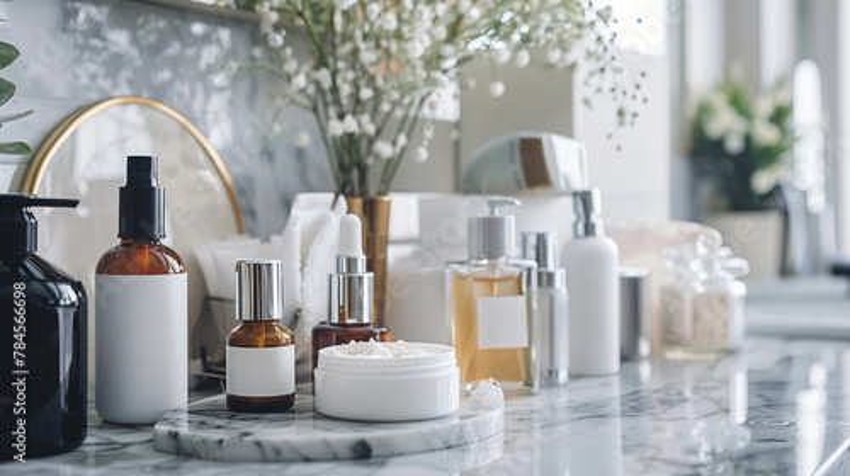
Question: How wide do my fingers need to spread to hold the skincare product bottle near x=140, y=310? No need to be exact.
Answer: Approximately 6 cm

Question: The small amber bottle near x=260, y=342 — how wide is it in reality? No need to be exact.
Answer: Approximately 4 cm

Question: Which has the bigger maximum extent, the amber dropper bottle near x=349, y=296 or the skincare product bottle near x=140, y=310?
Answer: The skincare product bottle

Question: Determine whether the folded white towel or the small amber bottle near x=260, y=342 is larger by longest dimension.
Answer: The folded white towel

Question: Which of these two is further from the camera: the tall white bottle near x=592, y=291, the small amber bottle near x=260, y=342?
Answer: The tall white bottle

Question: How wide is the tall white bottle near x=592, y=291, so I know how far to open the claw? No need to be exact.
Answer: Approximately 4 cm

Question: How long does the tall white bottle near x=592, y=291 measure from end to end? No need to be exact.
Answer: Approximately 14 cm

